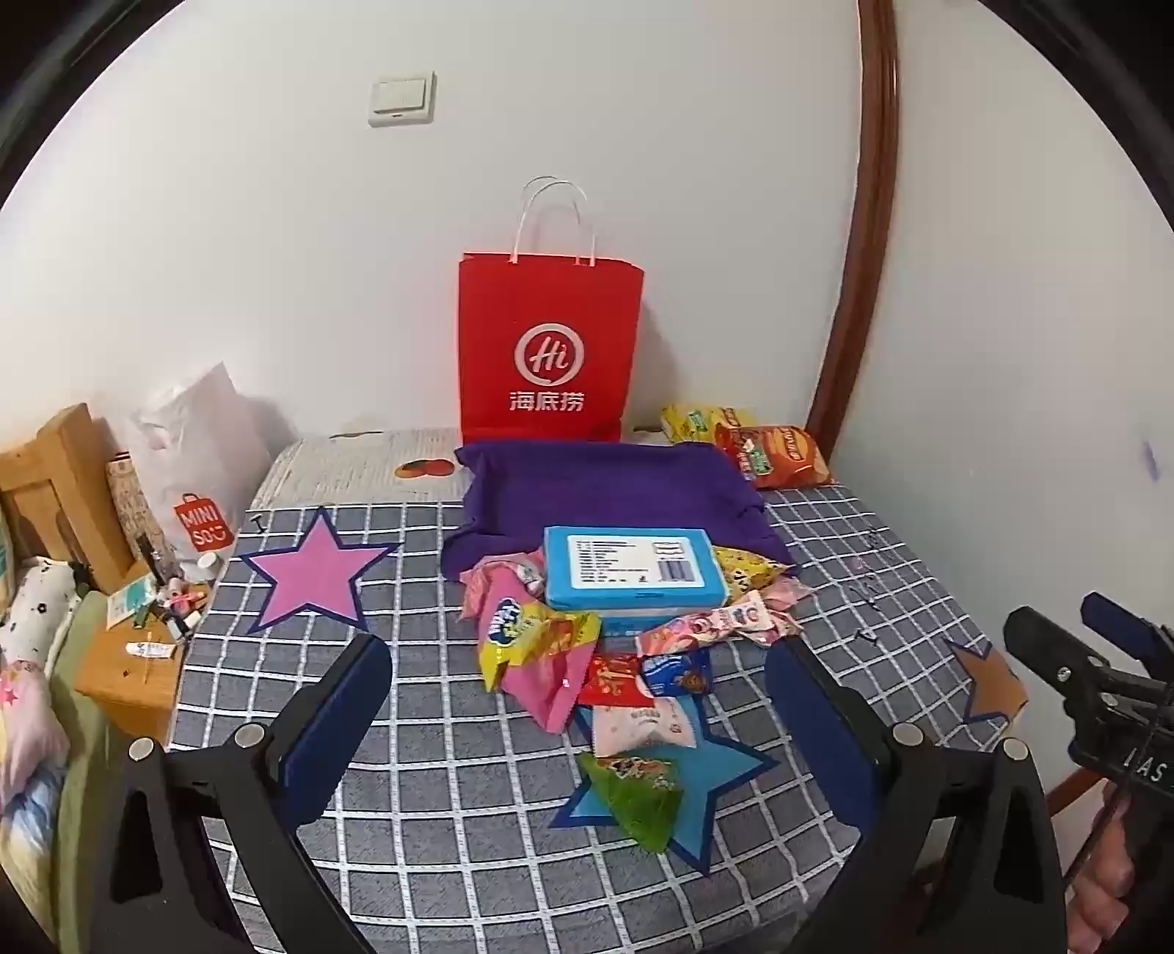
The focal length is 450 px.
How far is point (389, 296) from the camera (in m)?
0.553
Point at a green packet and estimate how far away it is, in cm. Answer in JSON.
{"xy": [642, 793], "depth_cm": 23.0}
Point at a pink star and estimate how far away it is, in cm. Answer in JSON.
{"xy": [315, 574], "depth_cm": 40.8}
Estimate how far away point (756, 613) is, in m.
0.377
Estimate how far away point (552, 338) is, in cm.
53.0
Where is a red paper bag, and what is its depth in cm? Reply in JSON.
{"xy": [544, 326], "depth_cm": 51.7}
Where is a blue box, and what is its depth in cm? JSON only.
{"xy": [642, 577], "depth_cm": 37.9}
